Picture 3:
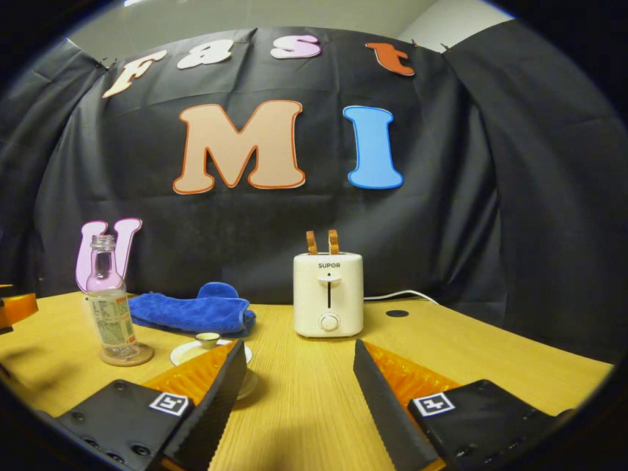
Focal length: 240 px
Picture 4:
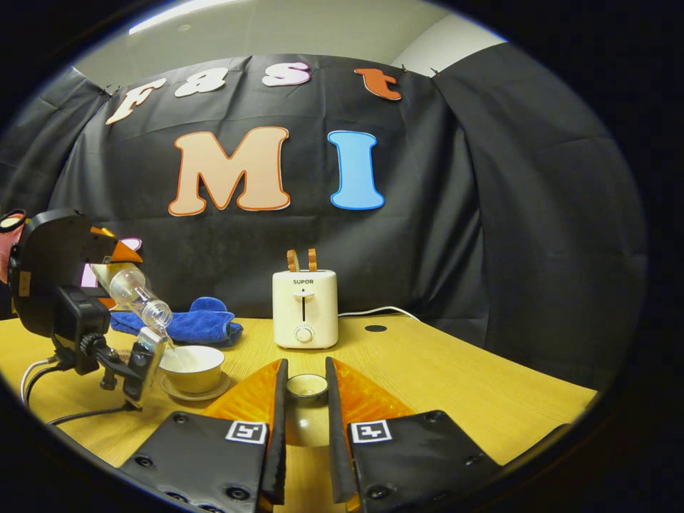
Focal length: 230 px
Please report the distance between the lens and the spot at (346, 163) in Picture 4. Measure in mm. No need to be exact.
677 mm
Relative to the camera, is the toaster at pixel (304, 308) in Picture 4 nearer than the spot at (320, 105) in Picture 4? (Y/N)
Y
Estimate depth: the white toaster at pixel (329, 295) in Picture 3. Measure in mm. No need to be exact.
387 mm
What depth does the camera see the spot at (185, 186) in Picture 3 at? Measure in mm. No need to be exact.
600 mm
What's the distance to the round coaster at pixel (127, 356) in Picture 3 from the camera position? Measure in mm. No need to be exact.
216 mm
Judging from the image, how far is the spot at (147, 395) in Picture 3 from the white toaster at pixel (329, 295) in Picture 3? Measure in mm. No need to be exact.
349 mm
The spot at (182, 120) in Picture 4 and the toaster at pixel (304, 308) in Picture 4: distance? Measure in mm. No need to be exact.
873 mm
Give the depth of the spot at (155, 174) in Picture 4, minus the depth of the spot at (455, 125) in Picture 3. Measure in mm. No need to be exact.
-86 mm
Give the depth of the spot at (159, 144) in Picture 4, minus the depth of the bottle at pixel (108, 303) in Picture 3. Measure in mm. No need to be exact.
323 mm
